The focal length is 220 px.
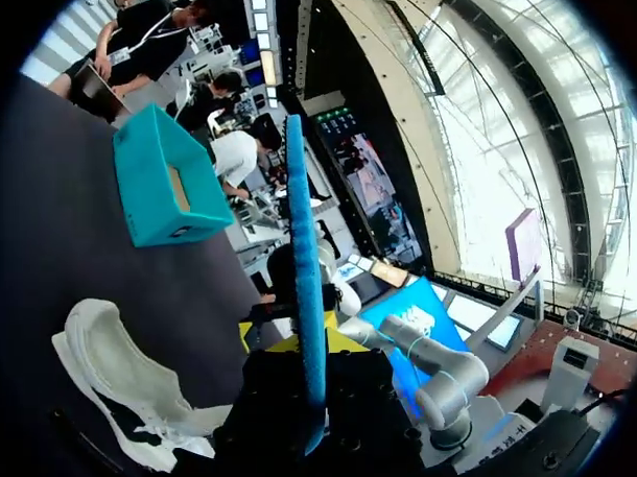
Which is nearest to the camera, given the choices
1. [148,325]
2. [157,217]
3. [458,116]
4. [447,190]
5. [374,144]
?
[148,325]

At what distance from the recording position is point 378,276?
21.761ft

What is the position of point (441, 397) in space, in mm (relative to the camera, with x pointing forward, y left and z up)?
(322, -259, -334)

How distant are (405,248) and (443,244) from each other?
1362 mm

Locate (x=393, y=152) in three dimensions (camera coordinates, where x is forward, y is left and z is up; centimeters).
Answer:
(579.8, -214.3, 248.4)

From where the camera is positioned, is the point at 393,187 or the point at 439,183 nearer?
the point at 439,183

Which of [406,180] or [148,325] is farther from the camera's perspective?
[406,180]

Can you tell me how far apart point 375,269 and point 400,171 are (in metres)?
3.148

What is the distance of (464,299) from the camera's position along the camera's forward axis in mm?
3333

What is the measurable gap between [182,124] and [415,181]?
551.3cm

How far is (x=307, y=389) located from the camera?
0.064 metres

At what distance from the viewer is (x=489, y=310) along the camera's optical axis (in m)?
2.713

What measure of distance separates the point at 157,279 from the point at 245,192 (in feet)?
5.506

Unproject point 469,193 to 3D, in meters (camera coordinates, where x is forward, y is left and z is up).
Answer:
(4.406, -3.668, 1.122)

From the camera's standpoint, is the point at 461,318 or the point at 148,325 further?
the point at 461,318

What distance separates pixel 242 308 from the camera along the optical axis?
75.5 centimetres

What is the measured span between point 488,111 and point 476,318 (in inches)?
165.71

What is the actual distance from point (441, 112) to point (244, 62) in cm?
590.7

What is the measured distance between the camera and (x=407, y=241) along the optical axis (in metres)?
6.739

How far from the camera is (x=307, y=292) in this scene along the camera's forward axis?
0.204ft

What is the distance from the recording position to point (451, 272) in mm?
5599

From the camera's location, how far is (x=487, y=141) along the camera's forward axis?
3.439 m

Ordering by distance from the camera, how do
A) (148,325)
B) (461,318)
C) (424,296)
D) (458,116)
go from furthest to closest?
(458,116) → (461,318) → (424,296) → (148,325)
